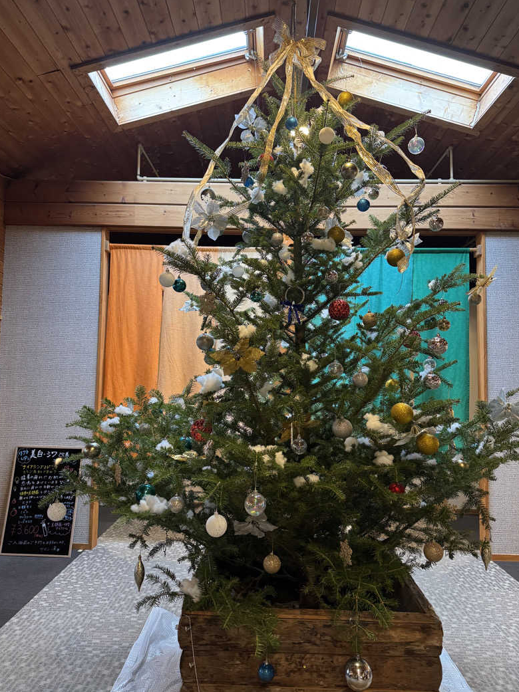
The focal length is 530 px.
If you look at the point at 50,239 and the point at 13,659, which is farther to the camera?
the point at 50,239

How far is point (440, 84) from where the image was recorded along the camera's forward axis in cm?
317

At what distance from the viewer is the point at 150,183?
3.51 meters

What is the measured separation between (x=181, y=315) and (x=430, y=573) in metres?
2.21

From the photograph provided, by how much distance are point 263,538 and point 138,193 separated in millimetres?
2616

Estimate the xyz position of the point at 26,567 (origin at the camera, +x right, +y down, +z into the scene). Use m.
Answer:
(-1.33, 1.27, 3.05)

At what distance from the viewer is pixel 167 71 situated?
127 inches

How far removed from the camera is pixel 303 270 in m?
1.76

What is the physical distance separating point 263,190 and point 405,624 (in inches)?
53.3

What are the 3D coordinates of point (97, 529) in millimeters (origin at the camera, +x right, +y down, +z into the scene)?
(-1076, 1220, 3534)

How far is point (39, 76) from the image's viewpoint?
2658mm

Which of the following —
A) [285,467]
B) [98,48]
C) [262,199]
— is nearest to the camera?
[285,467]

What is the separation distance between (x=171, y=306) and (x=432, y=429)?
8.30 feet

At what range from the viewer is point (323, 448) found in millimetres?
1650

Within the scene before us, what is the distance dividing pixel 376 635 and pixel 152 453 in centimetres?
78

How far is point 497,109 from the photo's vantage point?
9.74ft

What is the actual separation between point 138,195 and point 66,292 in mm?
802

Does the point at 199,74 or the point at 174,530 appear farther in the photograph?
the point at 199,74

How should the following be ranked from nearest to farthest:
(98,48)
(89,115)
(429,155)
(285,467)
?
(285,467)
(98,48)
(89,115)
(429,155)

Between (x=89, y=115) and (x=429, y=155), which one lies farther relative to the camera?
(x=429, y=155)

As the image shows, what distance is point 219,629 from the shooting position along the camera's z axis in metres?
1.40

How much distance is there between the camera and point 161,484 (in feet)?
4.96

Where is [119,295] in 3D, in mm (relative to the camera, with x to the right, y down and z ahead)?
(-956, -345, 3631)
